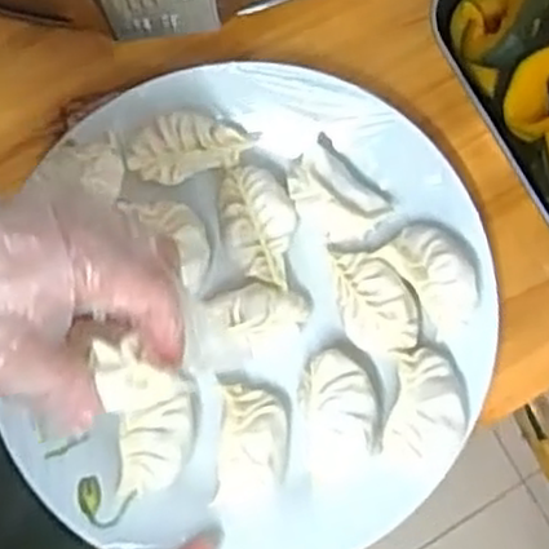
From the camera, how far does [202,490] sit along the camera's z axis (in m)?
0.496

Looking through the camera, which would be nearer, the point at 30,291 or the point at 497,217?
the point at 30,291

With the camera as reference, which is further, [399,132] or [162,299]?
[399,132]

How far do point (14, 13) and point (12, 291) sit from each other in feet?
0.852

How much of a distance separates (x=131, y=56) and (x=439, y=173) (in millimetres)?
196

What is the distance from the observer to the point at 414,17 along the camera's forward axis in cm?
51.5

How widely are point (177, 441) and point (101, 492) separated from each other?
4.7 centimetres

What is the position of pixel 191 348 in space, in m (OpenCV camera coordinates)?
(-0.035, 0.030, 0.409)

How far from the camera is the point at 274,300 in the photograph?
490 mm

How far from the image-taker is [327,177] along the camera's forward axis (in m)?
0.487

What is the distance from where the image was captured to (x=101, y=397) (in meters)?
0.393

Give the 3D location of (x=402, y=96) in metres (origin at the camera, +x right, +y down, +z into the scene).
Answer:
(0.074, -0.103, 0.517)

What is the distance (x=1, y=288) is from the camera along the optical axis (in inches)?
13.58

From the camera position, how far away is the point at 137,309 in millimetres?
375

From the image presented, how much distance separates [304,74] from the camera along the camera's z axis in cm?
49.8

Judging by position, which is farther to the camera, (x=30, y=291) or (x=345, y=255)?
(x=345, y=255)

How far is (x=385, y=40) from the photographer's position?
0.517 metres

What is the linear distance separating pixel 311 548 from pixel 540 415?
0.553 metres

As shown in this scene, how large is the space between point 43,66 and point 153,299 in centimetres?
23.2

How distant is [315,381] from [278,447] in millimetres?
39

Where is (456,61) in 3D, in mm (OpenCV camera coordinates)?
(99, -116, 481)
